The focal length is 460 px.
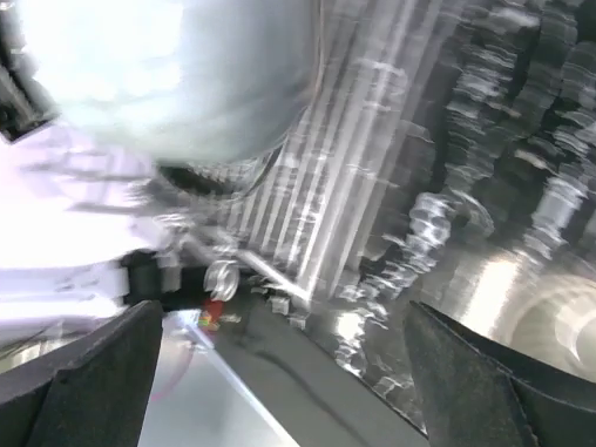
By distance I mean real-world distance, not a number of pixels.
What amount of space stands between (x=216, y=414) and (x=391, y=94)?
19.51 inches

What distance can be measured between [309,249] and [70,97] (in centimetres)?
41.5

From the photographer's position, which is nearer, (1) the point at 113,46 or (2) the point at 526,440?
(2) the point at 526,440

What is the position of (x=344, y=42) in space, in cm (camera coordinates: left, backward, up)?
(-5.2, -53.0, 20.4)

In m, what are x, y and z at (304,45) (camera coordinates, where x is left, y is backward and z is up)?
(-0.002, -0.144, 0.055)

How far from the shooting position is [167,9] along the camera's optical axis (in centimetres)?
12.1

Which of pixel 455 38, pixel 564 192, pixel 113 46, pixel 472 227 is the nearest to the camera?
pixel 113 46

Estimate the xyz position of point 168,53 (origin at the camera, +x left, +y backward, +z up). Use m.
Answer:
(0.035, -0.126, 0.046)

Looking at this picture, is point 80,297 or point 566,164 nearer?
point 566,164

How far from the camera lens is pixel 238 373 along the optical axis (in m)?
0.621

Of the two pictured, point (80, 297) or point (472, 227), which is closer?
point (472, 227)

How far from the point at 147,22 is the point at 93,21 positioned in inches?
0.76

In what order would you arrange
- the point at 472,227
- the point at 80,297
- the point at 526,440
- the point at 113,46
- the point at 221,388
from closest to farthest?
the point at 526,440
the point at 113,46
the point at 472,227
the point at 80,297
the point at 221,388

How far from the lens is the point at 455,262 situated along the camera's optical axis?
41.2cm

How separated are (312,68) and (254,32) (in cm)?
3.0

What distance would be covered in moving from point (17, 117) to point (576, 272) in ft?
1.201

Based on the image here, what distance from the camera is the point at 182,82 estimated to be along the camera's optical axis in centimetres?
13.0

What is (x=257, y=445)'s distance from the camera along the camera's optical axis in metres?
0.582

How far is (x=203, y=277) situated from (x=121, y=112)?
1.675 feet

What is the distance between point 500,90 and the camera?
15.55 inches

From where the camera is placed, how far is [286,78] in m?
0.142

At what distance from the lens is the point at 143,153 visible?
155 millimetres

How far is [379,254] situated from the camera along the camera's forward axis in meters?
0.473
